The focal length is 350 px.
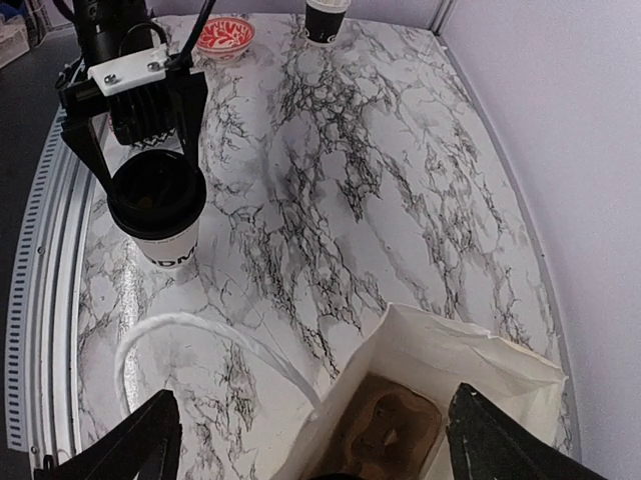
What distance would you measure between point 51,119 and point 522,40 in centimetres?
89.8

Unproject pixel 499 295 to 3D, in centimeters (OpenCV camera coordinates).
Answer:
(28.4, 8.8, 46.9)

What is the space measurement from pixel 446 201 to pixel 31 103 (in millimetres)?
794

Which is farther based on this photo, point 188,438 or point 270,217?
point 270,217

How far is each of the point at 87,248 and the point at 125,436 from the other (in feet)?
1.399

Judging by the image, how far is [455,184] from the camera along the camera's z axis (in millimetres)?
540

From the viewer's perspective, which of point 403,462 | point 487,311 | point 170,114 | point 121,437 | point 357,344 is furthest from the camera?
point 487,311

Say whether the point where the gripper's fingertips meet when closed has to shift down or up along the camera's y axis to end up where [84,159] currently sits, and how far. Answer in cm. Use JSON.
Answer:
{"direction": "up", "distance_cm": 10.9}

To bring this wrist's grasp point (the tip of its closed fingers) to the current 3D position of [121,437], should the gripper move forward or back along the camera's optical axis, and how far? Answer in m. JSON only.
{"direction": "back", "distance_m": 0.030}

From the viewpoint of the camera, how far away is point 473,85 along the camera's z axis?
2.228ft

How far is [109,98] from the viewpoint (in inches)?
5.70

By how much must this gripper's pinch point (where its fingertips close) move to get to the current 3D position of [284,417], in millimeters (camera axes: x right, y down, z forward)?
(-33, 155, 267)

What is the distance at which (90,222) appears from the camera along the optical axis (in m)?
0.415

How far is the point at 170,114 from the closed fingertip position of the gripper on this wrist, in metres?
0.156

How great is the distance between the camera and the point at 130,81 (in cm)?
15.2

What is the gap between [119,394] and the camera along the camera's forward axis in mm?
336

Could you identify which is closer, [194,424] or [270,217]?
[194,424]

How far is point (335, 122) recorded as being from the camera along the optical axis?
552 mm

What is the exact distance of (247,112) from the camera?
534 millimetres

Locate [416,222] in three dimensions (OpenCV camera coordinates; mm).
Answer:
(153, -23, 495)

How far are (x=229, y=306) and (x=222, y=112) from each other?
316mm

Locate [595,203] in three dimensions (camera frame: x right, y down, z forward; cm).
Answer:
(44.1, -5.4, 41.2)

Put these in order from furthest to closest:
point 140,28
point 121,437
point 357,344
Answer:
point 357,344, point 140,28, point 121,437

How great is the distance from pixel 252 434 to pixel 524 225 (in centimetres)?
54.0

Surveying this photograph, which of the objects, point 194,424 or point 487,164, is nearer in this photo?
point 194,424

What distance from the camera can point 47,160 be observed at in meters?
0.445

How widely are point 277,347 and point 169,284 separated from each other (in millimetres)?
154
